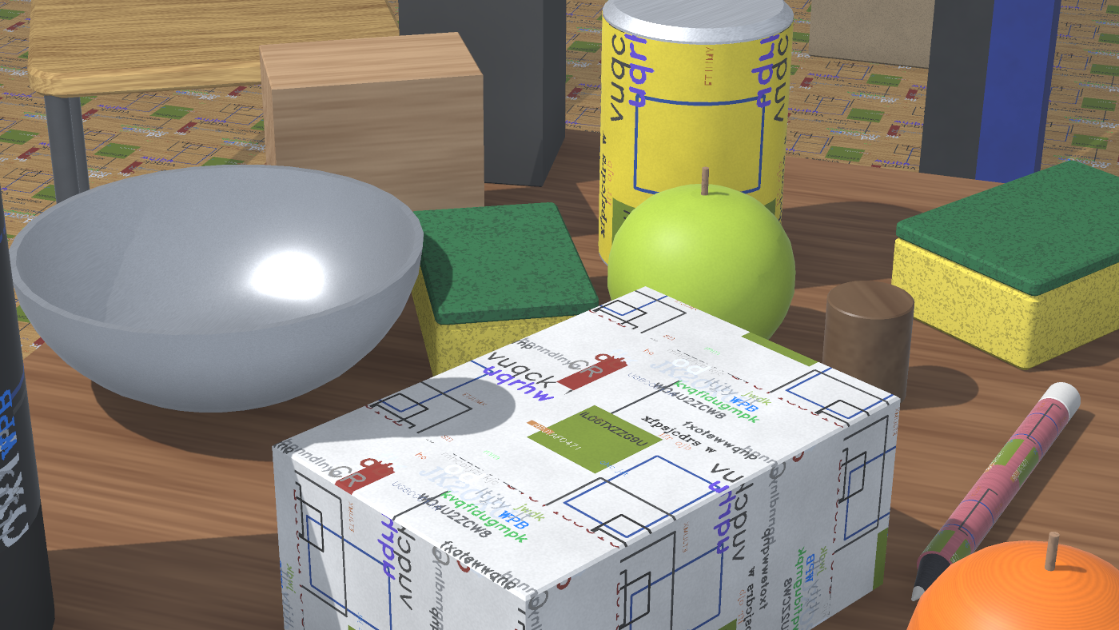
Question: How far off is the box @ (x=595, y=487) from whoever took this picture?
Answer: Maybe 528 mm.

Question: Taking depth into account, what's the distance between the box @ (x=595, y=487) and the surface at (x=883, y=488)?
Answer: Close to 103 mm.

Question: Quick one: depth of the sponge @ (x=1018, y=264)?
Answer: Maybe 725 mm.

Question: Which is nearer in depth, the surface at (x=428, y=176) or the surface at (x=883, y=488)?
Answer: The surface at (x=883, y=488) sits closer.

